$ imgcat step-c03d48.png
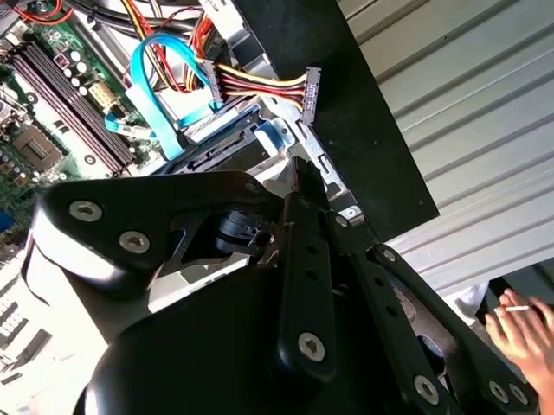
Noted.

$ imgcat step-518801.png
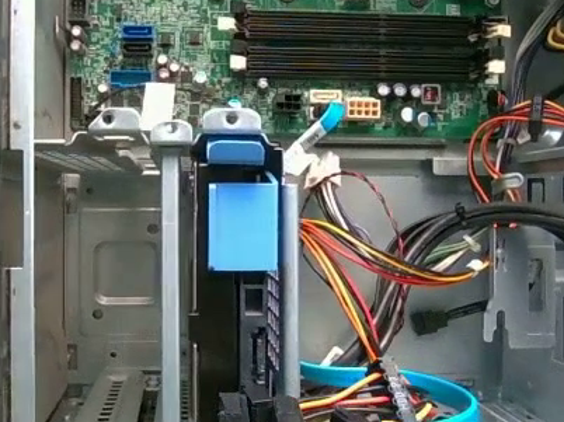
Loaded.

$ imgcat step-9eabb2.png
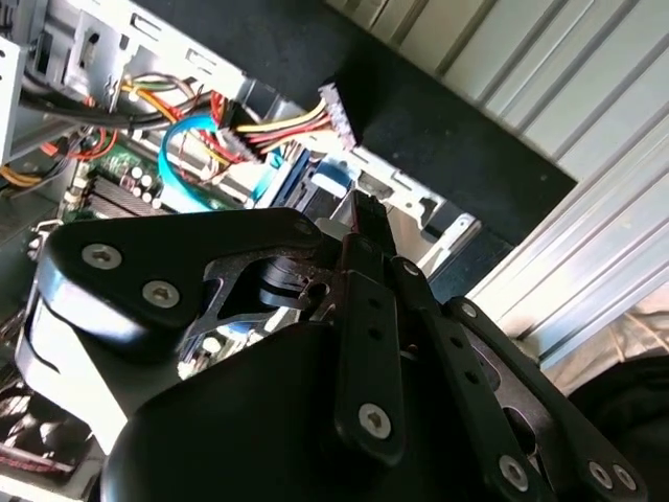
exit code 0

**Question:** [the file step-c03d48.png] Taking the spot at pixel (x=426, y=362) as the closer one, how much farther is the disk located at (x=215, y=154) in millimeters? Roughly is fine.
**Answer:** around 122 millimetres

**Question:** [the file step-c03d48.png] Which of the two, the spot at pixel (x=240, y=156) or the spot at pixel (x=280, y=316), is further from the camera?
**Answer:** the spot at pixel (x=240, y=156)

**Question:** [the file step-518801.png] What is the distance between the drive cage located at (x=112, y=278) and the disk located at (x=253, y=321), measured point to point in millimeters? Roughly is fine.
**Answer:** around 162 millimetres

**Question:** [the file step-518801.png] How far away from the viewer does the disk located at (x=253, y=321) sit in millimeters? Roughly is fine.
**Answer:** around 169 millimetres

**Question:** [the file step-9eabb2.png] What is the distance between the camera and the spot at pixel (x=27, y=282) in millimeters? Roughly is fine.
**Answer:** around 398 millimetres

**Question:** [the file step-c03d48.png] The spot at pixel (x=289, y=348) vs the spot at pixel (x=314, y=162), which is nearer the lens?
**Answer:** the spot at pixel (x=289, y=348)

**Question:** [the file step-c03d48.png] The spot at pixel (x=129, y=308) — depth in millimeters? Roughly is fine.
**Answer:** around 77 millimetres

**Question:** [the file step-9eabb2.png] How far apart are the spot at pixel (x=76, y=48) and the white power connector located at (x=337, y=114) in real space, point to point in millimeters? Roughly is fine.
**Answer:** around 217 millimetres

